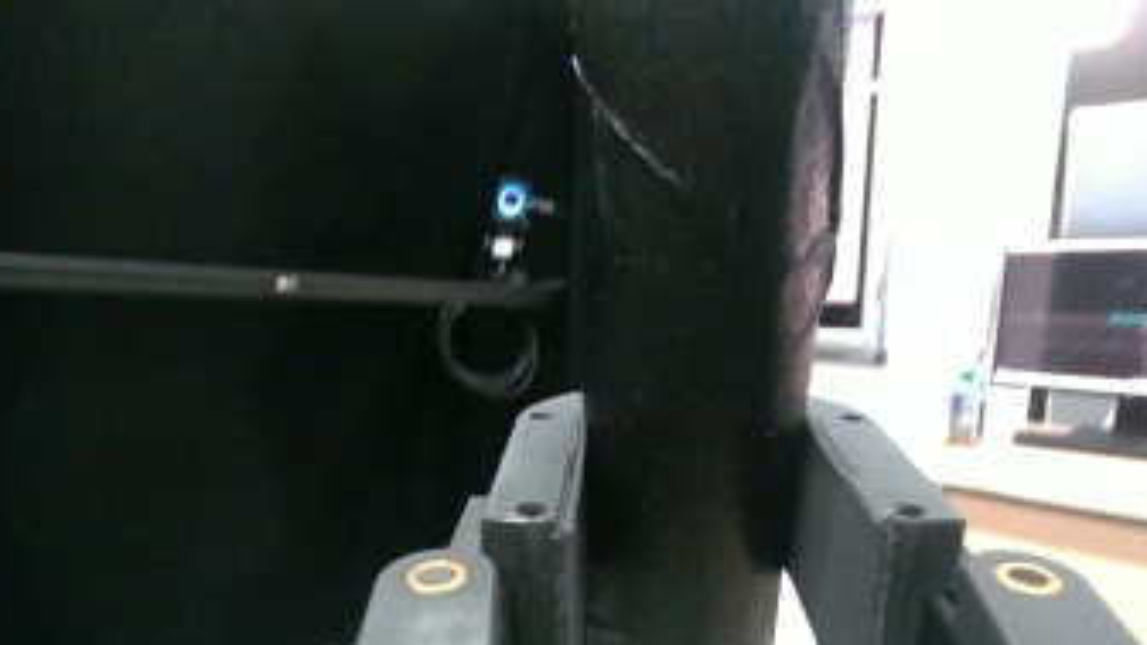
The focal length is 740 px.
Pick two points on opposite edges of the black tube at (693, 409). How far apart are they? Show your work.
True span ≈ 2.6 cm
Edges: (588, 409), (803, 409)
Span in the image = 803 − 588 = 215 px
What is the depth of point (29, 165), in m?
1.000
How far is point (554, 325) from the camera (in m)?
1.750
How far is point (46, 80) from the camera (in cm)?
100.3
